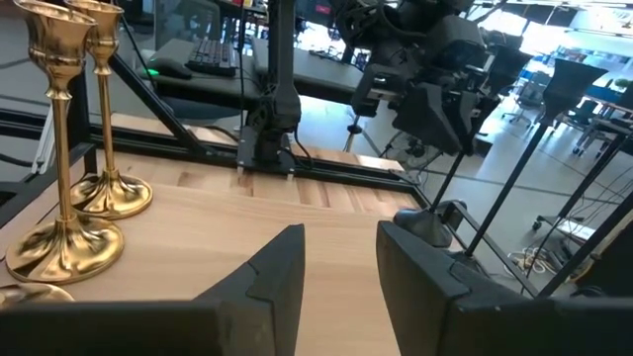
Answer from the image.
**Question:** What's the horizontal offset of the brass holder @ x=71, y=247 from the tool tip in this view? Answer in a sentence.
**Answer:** To be in line with the brass holder @ x=71, y=247, the fingertips should slide 175 millimeters left.

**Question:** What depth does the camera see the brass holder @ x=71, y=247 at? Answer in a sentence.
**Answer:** The estimated depth of the brass holder @ x=71, y=247 from the camera is 215 millimeters.

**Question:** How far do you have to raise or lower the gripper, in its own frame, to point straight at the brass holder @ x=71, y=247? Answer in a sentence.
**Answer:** For the arm to point straight at the brass holder @ x=71, y=247, its up/down shift in the end effector's frame is 63 millimeters down.

